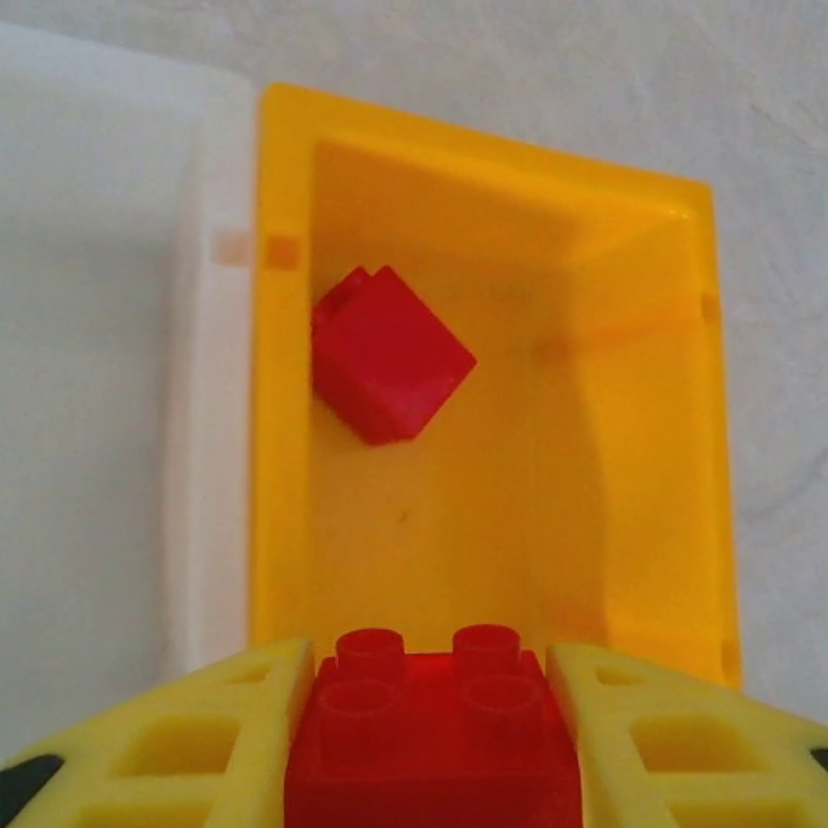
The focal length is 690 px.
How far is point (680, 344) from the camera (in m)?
0.18
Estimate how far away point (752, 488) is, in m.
0.28
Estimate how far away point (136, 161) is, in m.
0.15
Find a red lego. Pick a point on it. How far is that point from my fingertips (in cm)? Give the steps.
Where the fingertips would meet: at (433, 679), depth ≈ 9.3 cm
Red lego: at (415, 745), depth ≈ 7.0 cm
Ahead = object depth - fingertip depth = 7.0 - 9.3 = -2.3 cm
Right of the fingertips ≈ -0.2 cm
Down from the fingertips ≈ -0.2 cm
Total distance = √(ahead² + right² + down²) = √((-2.3)² + (-0.2)² + (-0.2)²) = 2.3 cm
